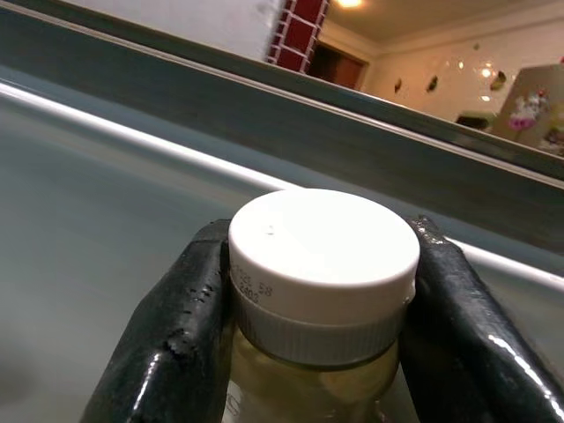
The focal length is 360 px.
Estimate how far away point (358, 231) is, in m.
0.07
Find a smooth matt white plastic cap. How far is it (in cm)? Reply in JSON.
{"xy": [323, 260], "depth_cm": 6.4}
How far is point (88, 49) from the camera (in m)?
0.16
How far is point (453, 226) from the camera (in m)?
0.15
